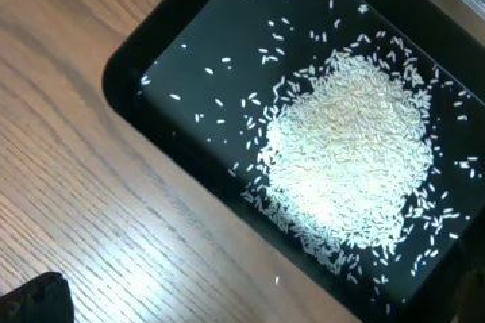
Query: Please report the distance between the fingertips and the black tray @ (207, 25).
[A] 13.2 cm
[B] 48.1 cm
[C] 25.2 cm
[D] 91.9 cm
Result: C
